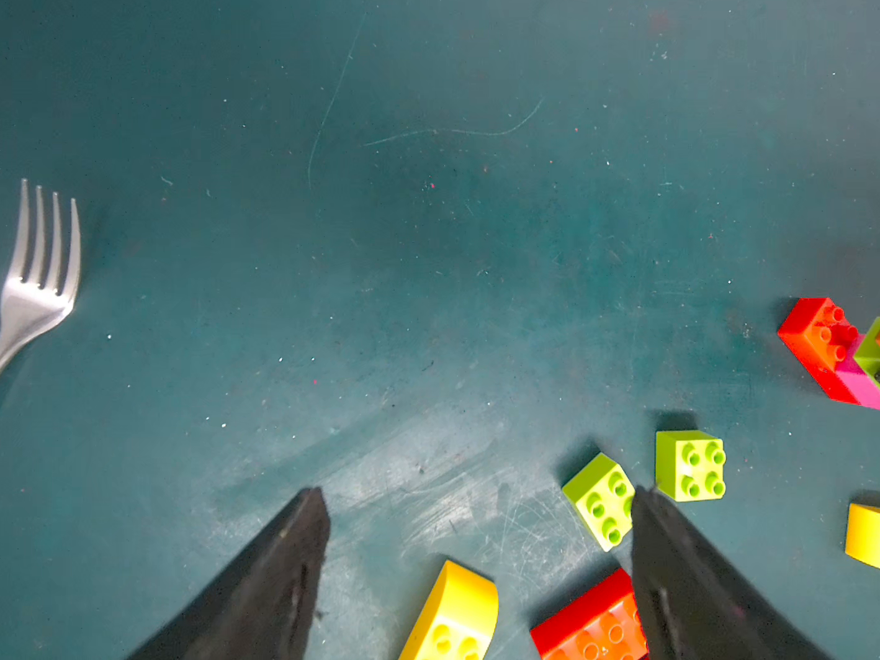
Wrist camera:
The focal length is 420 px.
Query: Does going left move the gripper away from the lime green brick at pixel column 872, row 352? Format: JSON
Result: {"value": true}
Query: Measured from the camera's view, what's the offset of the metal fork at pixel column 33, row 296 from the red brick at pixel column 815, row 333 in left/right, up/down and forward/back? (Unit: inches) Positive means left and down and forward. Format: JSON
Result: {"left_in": 15.8, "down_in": -0.9, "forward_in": -2.9}
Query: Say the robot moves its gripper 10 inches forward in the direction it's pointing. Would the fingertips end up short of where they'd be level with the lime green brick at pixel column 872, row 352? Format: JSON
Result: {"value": false}
